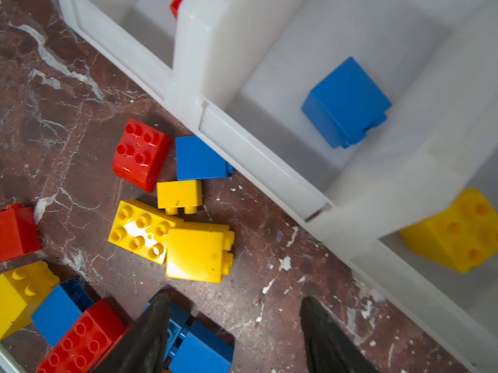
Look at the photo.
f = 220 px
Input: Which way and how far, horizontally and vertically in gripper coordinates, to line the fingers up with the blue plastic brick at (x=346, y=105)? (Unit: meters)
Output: The alignment correction needed for the blue plastic brick at (x=346, y=105) in the tool frame is 0.073 metres right and 0.066 metres up.
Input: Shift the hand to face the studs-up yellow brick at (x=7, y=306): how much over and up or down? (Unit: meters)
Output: 0.171 metres left and 0.068 metres down, then it's aligned.
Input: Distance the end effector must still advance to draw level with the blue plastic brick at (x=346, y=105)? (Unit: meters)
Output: The blue plastic brick at (x=346, y=105): 0.078 metres.
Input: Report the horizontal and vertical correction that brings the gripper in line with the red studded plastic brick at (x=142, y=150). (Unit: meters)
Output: The move is 0.067 metres left and 0.031 metres up.
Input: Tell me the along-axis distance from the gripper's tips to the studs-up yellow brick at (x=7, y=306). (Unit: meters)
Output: Roughly 0.049 metres.
